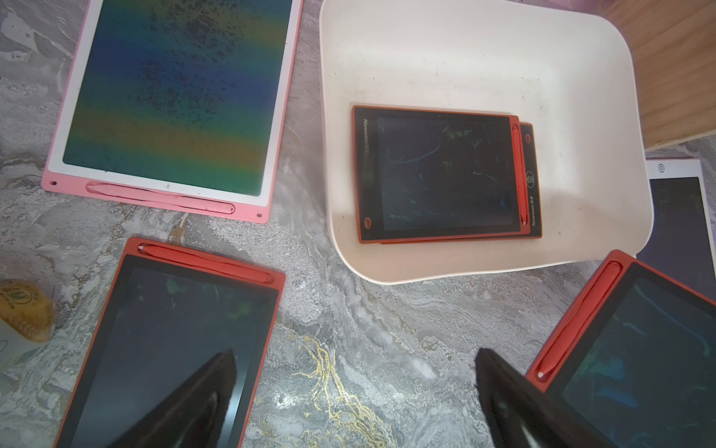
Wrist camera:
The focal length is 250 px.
Query: In camera depth, does carrying the stylus at column 568, row 335 to the off-white rounded plastic storage box at column 540, row 64 take it farther from the lens or closer to the lens?
Result: Farther.
Query: Picture-wise, is the off-white rounded plastic storage box at column 540, row 64 up or down from the stylus at column 568, row 335?
Result: Up.
Query: Keeping the writing tablet at column 441, row 178 where it is, which way must the stylus at column 568, row 335 be moved to reach it, right or left?
Result: Left.
